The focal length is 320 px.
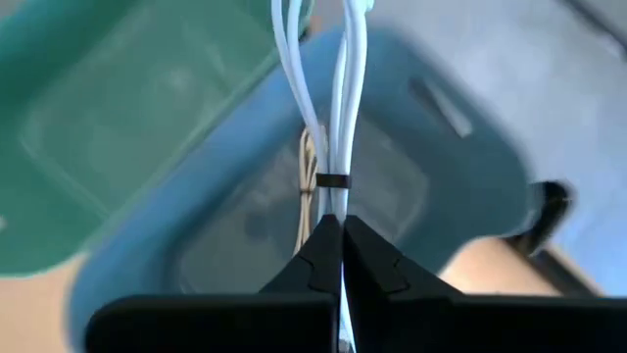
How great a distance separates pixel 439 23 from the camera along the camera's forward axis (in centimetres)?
31.9

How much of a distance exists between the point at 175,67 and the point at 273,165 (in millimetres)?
127

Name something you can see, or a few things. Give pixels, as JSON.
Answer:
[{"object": "white cable", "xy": [338, 98]}]

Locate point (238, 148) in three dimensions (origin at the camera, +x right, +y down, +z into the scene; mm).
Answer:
(-52, -19, 229)

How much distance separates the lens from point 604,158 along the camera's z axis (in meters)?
0.325

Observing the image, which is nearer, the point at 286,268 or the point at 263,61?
the point at 286,268

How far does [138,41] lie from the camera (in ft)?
0.944

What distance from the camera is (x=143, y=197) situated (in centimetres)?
16.9

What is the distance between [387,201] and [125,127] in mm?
245

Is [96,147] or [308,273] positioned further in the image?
[96,147]

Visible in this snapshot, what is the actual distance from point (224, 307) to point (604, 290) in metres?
0.420

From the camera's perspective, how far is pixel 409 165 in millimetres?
295

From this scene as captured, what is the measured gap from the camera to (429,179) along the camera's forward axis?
0.290 meters

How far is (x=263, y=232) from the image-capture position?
0.934ft

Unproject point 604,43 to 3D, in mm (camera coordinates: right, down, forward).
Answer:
(310, -139, 334)

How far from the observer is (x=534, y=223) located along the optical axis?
29.5 centimetres

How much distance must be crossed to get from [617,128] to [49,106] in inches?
21.77

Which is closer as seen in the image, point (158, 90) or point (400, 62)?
point (400, 62)
